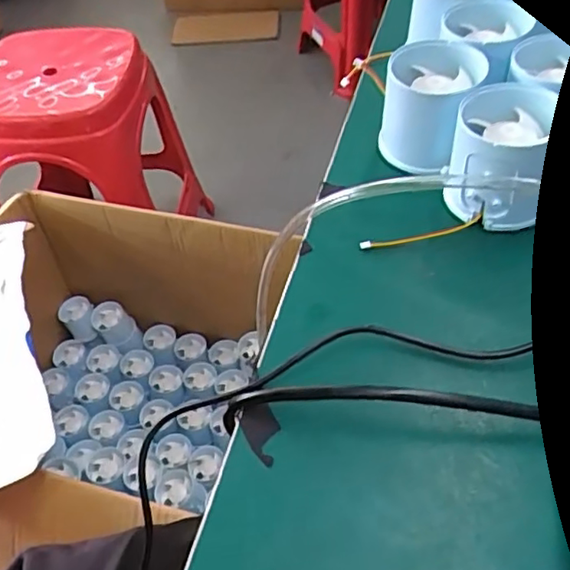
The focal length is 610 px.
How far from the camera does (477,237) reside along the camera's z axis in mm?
311

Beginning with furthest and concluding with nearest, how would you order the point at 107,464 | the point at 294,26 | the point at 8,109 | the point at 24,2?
the point at 24,2 > the point at 294,26 > the point at 8,109 > the point at 107,464

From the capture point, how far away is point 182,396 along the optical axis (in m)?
0.928

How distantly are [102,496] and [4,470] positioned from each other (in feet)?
0.286

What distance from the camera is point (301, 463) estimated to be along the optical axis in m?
0.238

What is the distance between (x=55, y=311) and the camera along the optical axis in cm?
95.1

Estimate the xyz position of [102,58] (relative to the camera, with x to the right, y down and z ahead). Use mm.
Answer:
(-303, -376, 1008)

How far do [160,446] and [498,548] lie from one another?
0.720m

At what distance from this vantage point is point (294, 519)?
225 mm

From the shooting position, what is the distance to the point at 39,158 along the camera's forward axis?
93.8 cm

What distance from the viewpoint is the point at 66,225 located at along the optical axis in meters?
0.850

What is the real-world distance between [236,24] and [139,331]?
1307mm

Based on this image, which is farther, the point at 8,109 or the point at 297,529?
the point at 8,109

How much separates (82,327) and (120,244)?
19.0 cm

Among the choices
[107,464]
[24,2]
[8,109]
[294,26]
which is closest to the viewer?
[107,464]

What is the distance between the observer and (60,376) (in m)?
0.956

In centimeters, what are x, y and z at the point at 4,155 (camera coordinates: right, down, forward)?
(-43.5, -20.2, 94.3)

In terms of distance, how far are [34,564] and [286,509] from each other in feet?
0.811

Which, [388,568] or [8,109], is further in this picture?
[8,109]

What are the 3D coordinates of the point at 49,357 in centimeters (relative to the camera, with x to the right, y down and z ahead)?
(-37.1, 11.4, 95.6)

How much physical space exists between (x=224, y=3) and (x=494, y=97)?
2146 millimetres

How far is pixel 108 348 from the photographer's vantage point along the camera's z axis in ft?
3.149

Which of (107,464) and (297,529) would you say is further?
(107,464)
